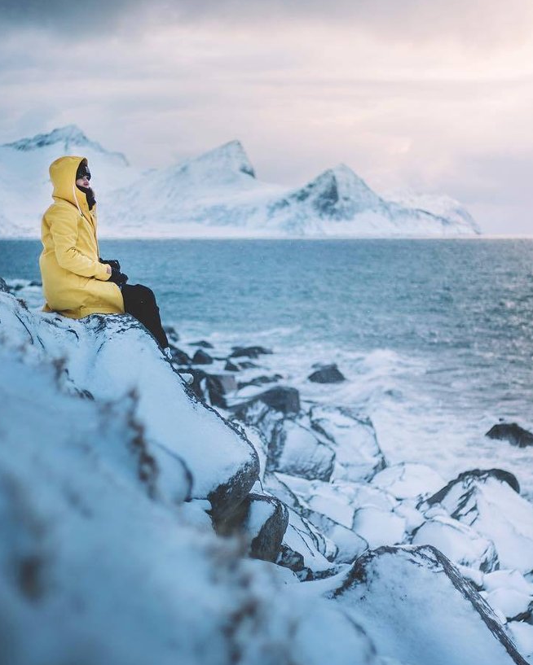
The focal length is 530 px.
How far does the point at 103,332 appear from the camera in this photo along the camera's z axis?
4.39 meters

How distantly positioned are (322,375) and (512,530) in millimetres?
11523

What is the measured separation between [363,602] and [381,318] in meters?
31.4

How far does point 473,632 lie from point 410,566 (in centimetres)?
41

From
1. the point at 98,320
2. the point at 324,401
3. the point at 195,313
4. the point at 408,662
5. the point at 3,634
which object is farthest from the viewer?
the point at 195,313

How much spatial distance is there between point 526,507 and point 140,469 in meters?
8.05

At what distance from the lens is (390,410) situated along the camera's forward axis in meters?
16.0

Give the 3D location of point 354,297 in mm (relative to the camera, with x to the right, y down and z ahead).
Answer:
(7239, -2933, 44483)

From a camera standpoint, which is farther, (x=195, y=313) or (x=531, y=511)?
(x=195, y=313)

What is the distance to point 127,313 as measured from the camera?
5147 millimetres

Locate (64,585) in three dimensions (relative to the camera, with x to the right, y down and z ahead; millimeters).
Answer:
(-485, 606, 1284)

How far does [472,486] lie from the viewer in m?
8.15

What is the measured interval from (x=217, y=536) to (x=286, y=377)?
58.5 ft

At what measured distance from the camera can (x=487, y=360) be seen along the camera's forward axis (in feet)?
75.1

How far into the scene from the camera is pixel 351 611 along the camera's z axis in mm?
2777

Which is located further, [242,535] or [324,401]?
[324,401]

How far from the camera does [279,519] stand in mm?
4144

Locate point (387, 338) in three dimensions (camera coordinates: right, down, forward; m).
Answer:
(6.06, 0.26, 27.33)

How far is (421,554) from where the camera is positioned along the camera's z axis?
3212 mm

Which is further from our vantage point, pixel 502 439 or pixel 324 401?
pixel 324 401

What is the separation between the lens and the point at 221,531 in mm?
2955

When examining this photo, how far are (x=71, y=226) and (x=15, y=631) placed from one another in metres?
4.64

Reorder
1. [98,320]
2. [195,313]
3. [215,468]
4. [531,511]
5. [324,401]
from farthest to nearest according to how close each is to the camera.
[195,313]
[324,401]
[531,511]
[98,320]
[215,468]
